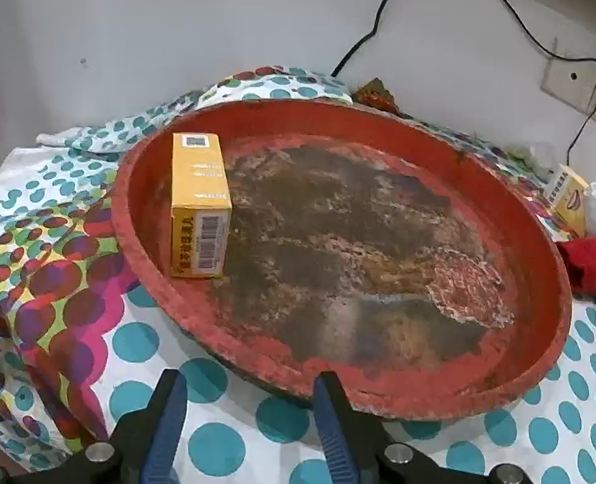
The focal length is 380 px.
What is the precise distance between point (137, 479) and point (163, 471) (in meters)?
0.01

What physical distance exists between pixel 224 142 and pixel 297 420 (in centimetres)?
25.8

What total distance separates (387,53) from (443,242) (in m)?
0.33

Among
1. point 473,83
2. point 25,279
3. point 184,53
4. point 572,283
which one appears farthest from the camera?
point 184,53

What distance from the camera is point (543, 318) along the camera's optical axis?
0.722 ft

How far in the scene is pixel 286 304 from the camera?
215 millimetres

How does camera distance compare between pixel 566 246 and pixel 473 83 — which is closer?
pixel 566 246

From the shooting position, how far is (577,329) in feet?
0.82

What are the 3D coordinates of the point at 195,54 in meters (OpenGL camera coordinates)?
(-0.152, 0.302, -0.541)

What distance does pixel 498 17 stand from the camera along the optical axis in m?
0.41

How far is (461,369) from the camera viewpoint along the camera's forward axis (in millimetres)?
201

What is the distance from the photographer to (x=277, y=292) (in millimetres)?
221

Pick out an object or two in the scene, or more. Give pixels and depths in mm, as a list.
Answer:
- worn red round tray [547,246]: 258 mm
- yellow box [198,205]: 185 mm

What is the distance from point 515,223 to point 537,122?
0.30m

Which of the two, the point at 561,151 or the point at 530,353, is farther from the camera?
the point at 561,151

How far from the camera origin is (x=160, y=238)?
0.23 m

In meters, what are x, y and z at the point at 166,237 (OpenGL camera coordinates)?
(-0.084, 0.004, -0.235)

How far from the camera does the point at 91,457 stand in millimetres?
64
